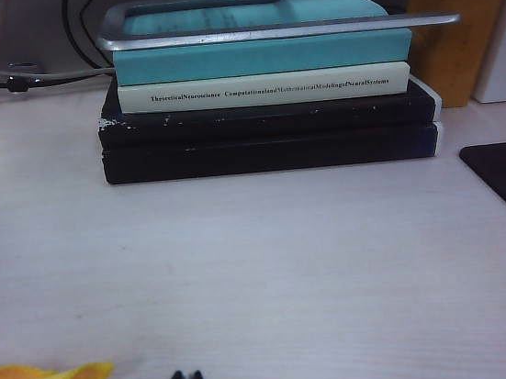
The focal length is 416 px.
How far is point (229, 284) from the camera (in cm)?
26.4
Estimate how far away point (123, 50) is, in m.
0.343
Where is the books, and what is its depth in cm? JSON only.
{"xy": [266, 100], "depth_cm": 36.3}
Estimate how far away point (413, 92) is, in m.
0.368
